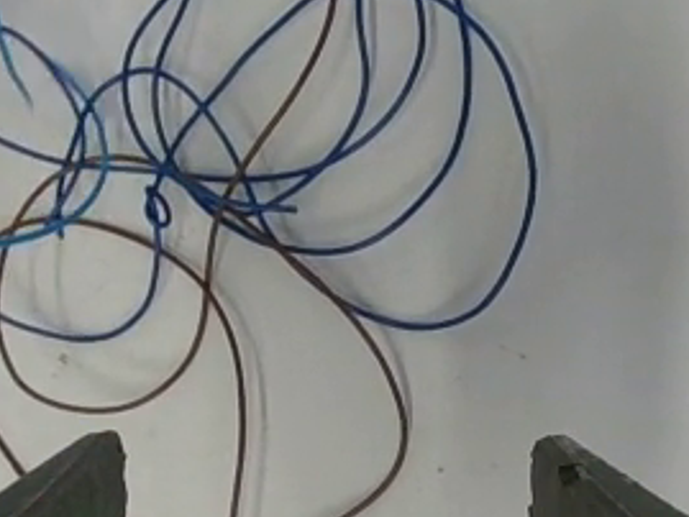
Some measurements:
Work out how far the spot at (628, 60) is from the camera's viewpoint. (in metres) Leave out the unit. 0.247
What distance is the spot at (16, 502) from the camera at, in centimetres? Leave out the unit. 11.1
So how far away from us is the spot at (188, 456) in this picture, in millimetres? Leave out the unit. 296
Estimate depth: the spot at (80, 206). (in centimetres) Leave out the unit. 30.8
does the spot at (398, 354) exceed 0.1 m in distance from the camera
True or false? True.
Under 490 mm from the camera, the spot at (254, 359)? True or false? True.
